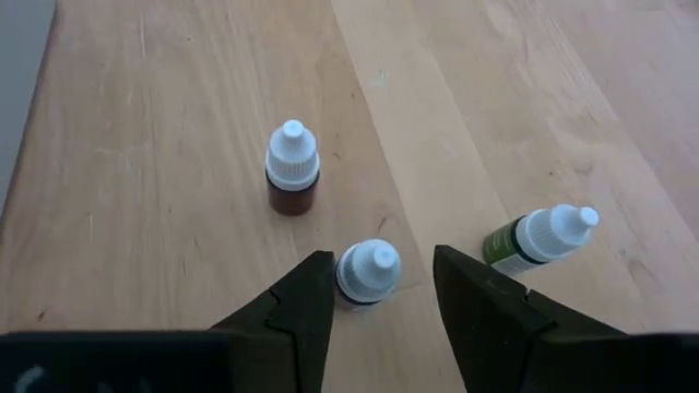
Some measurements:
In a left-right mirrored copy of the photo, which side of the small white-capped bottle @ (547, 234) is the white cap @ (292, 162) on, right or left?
right

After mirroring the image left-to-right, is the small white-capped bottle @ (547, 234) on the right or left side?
left

